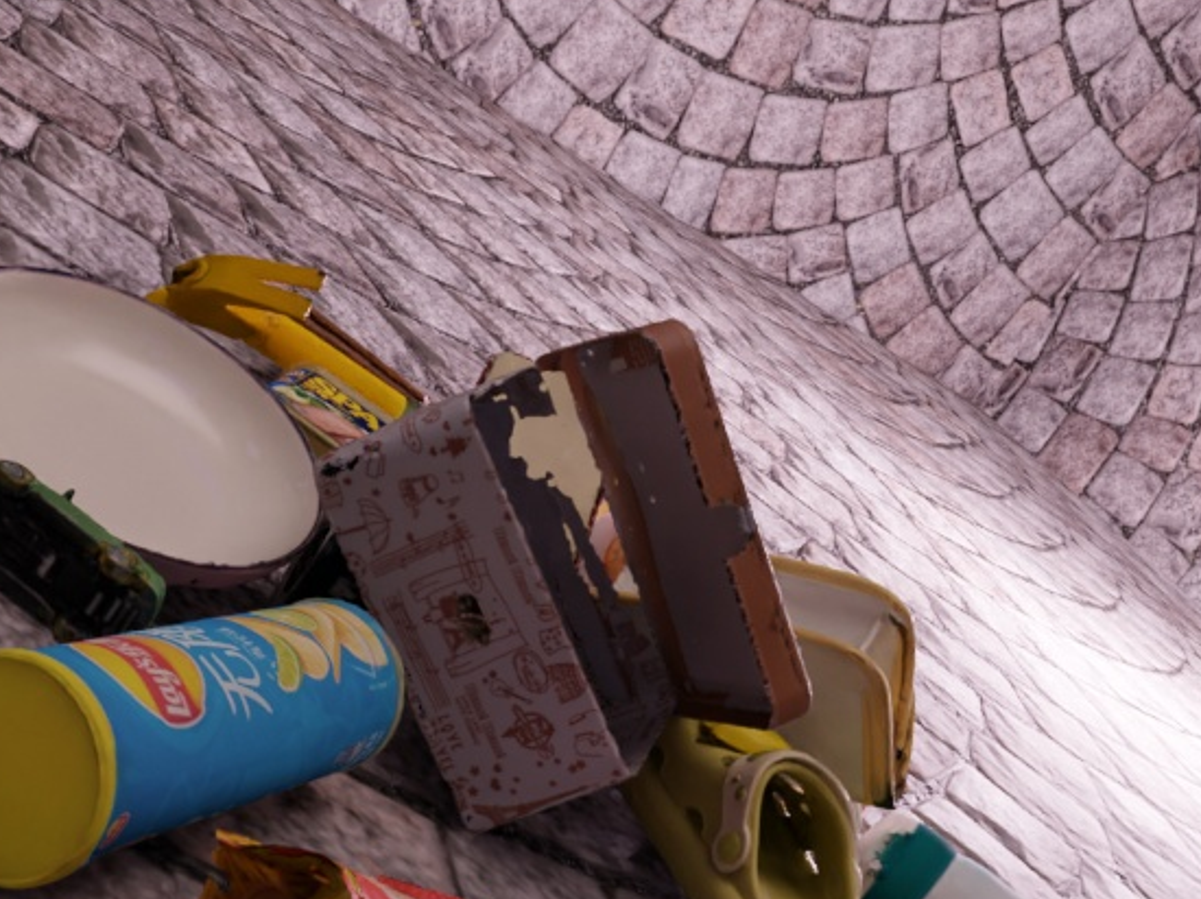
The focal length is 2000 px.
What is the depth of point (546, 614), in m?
0.790
